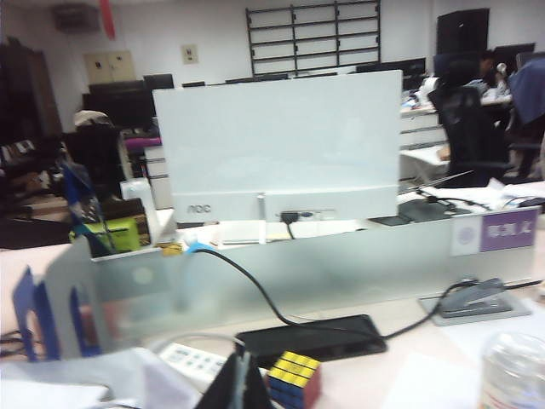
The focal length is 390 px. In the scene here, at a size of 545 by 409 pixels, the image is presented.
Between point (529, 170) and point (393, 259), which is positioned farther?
point (529, 170)

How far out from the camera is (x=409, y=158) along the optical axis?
3845mm

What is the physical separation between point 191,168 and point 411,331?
579 millimetres

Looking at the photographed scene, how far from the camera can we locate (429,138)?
403.4cm

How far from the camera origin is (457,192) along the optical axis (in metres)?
1.408

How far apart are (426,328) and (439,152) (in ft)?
10.678

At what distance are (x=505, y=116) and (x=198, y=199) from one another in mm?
4149

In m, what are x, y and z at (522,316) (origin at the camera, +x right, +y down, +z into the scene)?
(0.445, 0.204, 0.712)

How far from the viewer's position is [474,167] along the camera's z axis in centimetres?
198.0

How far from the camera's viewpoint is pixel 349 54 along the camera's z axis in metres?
5.909

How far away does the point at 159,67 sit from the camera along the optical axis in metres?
6.041

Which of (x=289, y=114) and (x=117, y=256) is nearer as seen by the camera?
(x=117, y=256)

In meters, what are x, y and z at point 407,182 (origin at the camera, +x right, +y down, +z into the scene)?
(1.304, -0.233, 3.955)

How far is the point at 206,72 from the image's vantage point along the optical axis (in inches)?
239.40

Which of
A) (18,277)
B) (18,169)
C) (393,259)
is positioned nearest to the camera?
(393,259)

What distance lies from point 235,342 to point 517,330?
0.499m

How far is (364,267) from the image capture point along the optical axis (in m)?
0.775

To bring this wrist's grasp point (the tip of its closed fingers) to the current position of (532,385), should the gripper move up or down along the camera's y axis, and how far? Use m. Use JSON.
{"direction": "down", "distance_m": 0.122}

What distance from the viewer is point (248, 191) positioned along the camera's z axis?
2.938 feet

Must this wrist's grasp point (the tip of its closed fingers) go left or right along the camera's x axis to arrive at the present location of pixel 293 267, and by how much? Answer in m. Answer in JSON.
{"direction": "right", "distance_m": 0.036}

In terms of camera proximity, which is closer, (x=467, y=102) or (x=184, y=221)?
(x=184, y=221)

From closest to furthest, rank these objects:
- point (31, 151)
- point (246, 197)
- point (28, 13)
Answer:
point (246, 197), point (31, 151), point (28, 13)

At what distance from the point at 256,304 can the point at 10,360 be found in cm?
43.1

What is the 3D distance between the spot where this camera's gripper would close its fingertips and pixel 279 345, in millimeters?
621

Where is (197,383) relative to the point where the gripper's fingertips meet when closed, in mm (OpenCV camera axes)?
(-113, 227, 482)

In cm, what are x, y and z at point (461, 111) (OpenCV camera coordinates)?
(99.2, -51.6, 212.6)

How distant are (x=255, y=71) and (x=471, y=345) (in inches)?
231.28
